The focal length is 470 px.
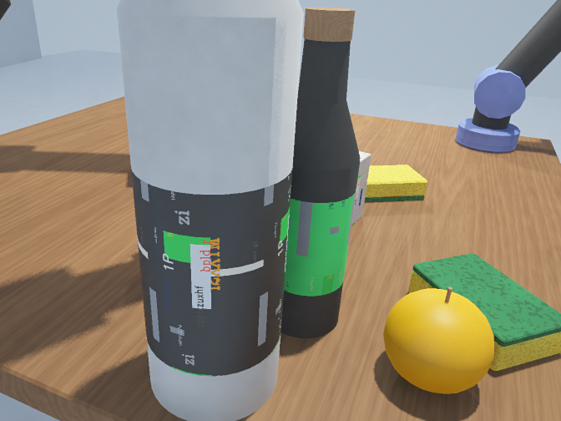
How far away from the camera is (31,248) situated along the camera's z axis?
0.452 metres

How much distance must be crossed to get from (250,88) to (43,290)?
11.67 inches

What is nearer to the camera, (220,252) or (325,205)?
(220,252)

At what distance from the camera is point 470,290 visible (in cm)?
38.3

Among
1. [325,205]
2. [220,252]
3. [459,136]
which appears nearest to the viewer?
[220,252]

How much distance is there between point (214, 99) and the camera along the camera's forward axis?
0.200 m

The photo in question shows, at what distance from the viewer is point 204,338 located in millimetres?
257

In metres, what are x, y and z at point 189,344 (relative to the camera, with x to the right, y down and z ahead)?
(-0.051, 0.075, 0.260)

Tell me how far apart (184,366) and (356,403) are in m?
0.119

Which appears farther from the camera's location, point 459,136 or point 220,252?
point 459,136

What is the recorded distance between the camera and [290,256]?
1.095ft

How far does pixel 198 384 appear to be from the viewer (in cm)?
27.3

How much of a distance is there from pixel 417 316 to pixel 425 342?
1.7 cm

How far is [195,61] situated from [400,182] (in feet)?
1.437

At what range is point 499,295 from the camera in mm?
380

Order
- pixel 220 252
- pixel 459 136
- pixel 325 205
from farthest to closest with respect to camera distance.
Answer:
pixel 459 136
pixel 325 205
pixel 220 252

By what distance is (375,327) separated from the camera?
14.99 inches

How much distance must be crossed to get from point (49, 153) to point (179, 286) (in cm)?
55.2

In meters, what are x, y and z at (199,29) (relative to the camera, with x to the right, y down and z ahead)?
(-0.033, -0.072, 0.187)

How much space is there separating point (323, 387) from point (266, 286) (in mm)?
105

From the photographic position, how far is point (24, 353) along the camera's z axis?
1.074 feet

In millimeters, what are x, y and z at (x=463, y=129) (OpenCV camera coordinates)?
(306, -135, 809)
